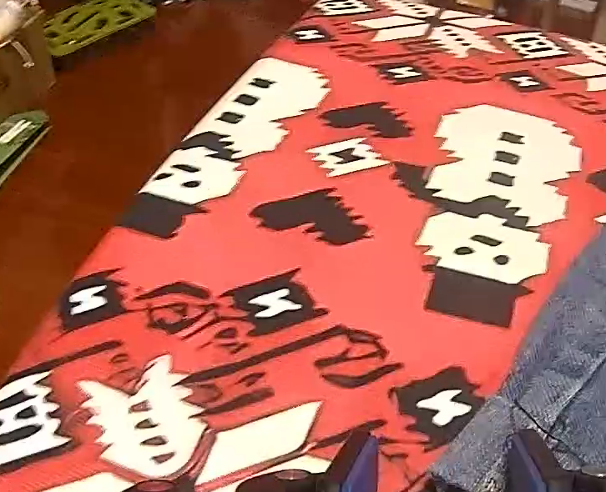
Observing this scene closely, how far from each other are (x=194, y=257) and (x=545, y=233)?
0.461ft

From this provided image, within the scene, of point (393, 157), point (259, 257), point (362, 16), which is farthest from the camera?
point (362, 16)

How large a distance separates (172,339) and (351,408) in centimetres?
6.6

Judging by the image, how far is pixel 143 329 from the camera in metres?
0.212

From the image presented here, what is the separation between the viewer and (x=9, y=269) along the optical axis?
98.2 cm

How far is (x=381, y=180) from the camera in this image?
0.874 ft

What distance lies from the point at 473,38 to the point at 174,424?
30.3 cm

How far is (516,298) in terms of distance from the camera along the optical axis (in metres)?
0.217

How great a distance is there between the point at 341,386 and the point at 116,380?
0.075 metres

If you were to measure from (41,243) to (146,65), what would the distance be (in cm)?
62.3

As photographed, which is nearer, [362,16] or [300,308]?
[300,308]

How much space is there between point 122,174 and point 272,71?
2.905 ft

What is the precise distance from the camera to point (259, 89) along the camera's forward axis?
32.2 centimetres

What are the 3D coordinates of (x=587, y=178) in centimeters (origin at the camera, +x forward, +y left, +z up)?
(26.7, -13.1, 3.3)

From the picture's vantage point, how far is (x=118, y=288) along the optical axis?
0.226 m

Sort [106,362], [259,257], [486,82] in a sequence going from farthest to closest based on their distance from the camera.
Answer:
1. [486,82]
2. [259,257]
3. [106,362]

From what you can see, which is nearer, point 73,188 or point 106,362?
point 106,362

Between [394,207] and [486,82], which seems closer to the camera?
[394,207]

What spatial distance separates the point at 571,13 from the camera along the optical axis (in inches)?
59.65

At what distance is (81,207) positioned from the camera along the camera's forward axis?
3.582 feet

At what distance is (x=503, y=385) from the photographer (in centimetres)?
18.2

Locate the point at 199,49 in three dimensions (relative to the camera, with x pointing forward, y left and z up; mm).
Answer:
(1510, 276, 493)

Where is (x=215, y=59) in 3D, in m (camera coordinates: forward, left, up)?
(1.464, 0.226, 0.450)
